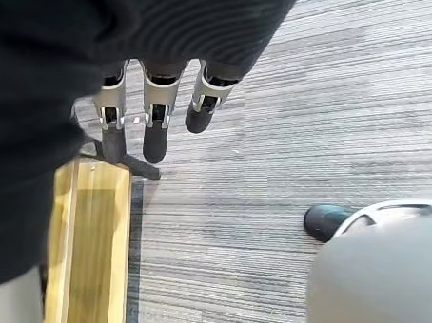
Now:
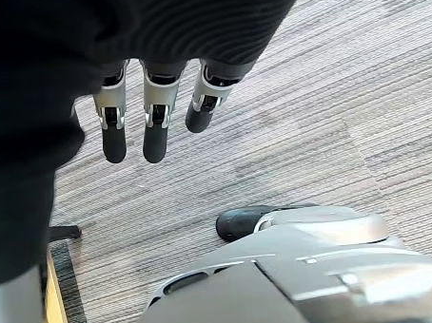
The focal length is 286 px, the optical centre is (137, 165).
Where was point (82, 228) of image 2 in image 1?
[162, 173]
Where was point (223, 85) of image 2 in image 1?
on the gripper
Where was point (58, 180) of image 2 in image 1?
hidden
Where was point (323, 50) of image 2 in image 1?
out of view
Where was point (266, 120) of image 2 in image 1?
[411, 122]
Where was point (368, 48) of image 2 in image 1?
out of view
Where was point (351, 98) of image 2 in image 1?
out of view
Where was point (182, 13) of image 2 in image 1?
on the gripper
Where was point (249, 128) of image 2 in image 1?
[386, 125]
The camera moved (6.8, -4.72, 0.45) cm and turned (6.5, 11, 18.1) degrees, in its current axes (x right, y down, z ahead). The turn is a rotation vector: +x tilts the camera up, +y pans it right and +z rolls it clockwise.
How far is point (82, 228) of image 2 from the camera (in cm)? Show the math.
Same point in image 1: (162, 173)
Lens distortion: small
With the camera's turn undone = (162, 173) rotated by (-6.5, -11, -18.1) degrees = (114, 206)
Shift in x = 114 - 82 = 32 px
Pixels from centre = 114 - 137 = -23 px
Depth = (focal length * move right - pixels from centre * move ahead) / shift = (286 * 6.8 - (-23) * 0.45) / 32 = (1944.8 - (-10.35)) / 32 = 1955.15 / 32 = 61.1 cm
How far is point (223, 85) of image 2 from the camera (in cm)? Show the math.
Same point in image 1: it moves with the camera, so can't triangulate
Depth by eye ~ 13.2 cm
